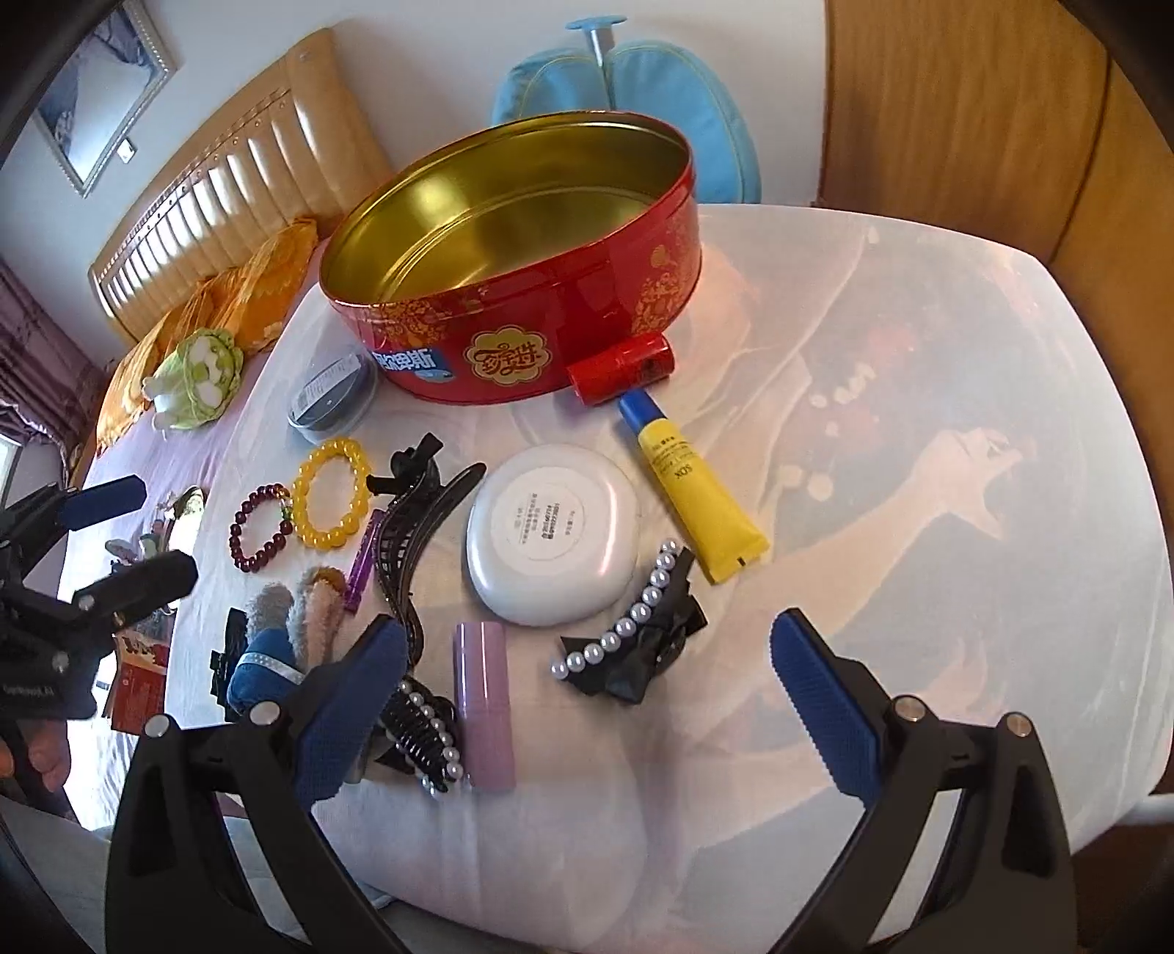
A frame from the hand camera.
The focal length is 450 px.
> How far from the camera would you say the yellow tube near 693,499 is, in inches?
About 7.7 inches
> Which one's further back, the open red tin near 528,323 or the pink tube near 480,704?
The open red tin
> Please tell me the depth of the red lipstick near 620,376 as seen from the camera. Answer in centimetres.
About 22.3 centimetres
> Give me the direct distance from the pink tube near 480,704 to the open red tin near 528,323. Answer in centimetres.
About 17.2 centimetres
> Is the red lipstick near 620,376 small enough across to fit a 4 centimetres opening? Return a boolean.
True
